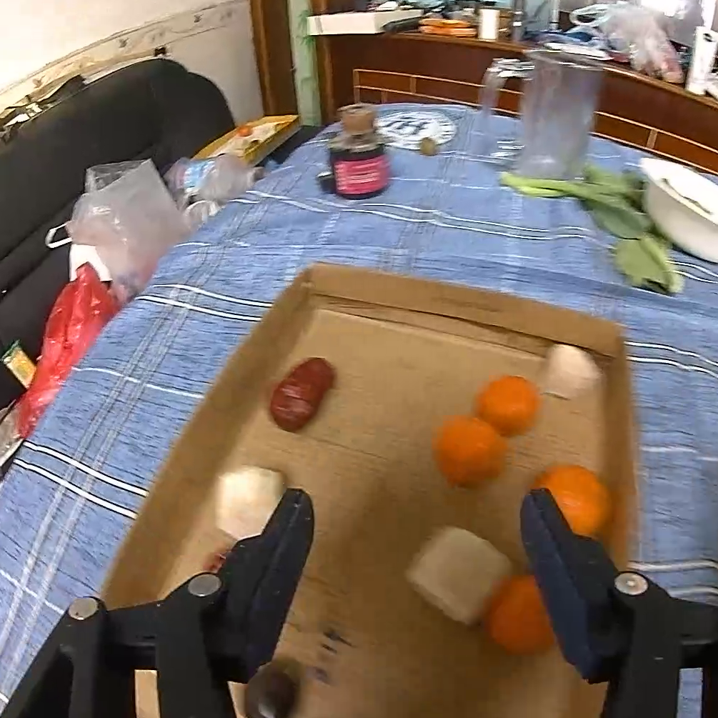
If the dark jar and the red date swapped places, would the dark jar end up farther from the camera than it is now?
no
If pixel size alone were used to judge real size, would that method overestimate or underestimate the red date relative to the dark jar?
overestimate
